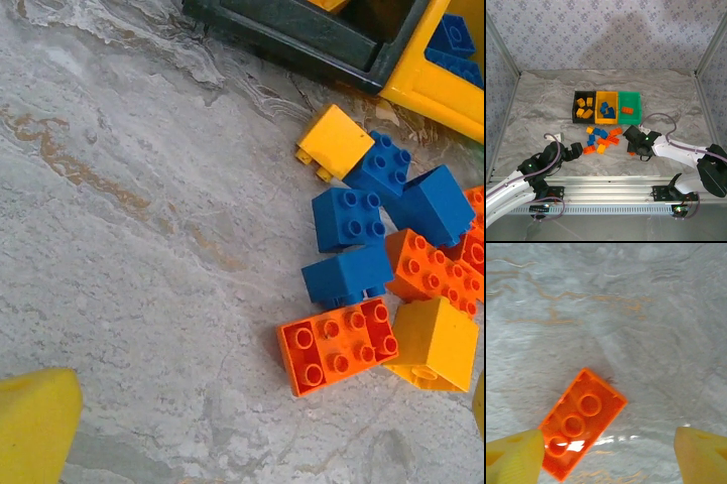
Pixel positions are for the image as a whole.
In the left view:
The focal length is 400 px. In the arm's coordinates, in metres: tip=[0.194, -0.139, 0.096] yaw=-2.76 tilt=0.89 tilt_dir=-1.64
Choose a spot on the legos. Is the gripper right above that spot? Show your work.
Legos: at (402, 272)
Where the gripper would land: (178, 383)
Offset right in the image: about 0.115 m
Offset up in the image: about 0.058 m
Image right, in the arm's axes = (cos(yaw), sin(yaw)) = (cos(-2.76), sin(-2.76)) = (-0.928, -0.372)
Image up, in the arm's axes = (-sin(yaw), cos(yaw)) = (0.372, -0.928)
Move = offset right * image right + offset up * image up = 0.115 * (-0.928, -0.372) + 0.058 * (0.372, -0.928) = (-0.085, -0.097) m
Target = tip + move = (0.194, -0.139) + (-0.085, -0.097) = (0.109, -0.236) m
Distance to move = sqrt((-0.085)^2 + (-0.097)^2) = 0.129 m
Lined up (within 0.02 m)? 0.129 >= 0.02, so no
